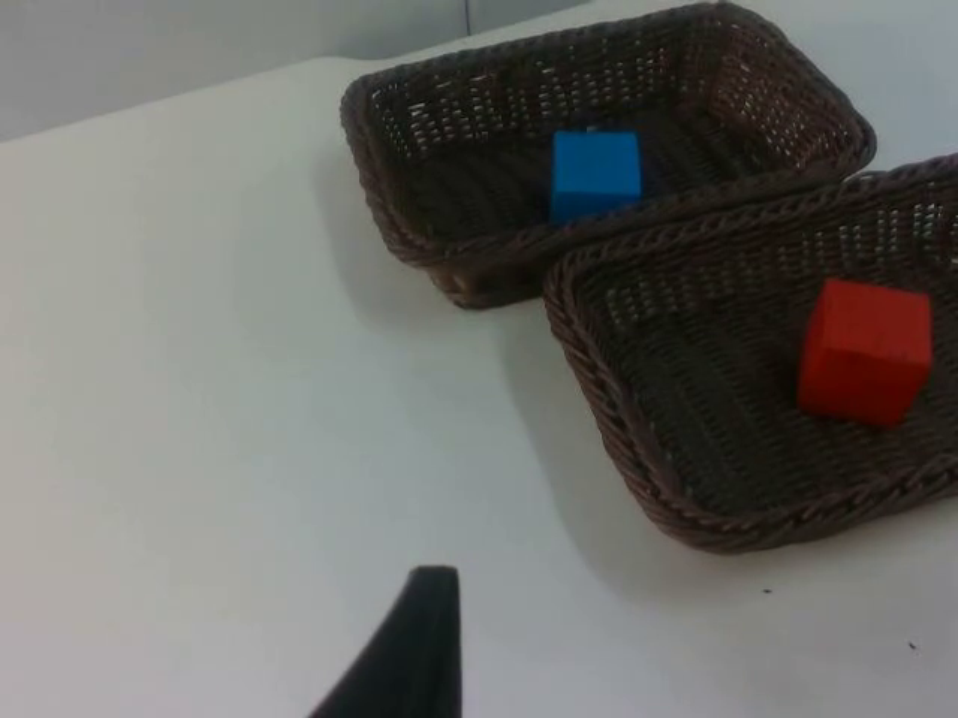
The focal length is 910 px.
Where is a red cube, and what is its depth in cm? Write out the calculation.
Location: (862, 352)
Endpoints: (856, 421), (879, 286)
Apparent size = sqrt((879 - 856)^2 + (421 - 286)^2) = 137 px
Physical size ≈ 6.8 cm
Distance = focal length * physical size / apparent size = 910 * 6.8 / 137 = 45.2 cm
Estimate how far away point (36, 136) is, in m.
0.693
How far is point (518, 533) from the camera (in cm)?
45.2
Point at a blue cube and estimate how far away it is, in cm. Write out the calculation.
Location: (596, 175)
Endpoints: (551, 178), (641, 178)
Apparent size = 641 - 551 = 90 px
Physical size ≈ 5.1 cm
Distance = focal length * physical size / apparent size = 910 * 5.1 / 90 = 51.6 cm
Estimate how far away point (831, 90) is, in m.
0.567
